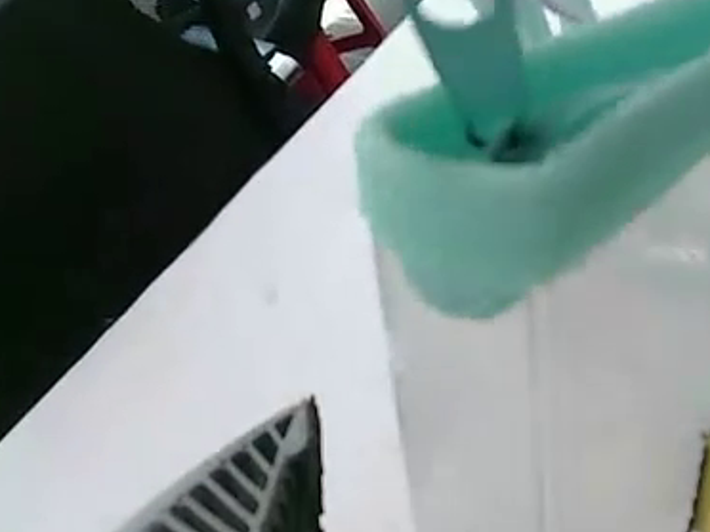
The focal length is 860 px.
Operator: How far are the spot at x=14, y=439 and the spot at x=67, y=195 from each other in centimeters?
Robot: 28.1 cm
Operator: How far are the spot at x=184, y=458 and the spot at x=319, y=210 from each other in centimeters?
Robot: 20.4 cm
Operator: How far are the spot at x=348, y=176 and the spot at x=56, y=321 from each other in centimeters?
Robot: 41.7 cm
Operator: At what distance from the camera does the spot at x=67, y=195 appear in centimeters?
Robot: 83.3 cm or so.
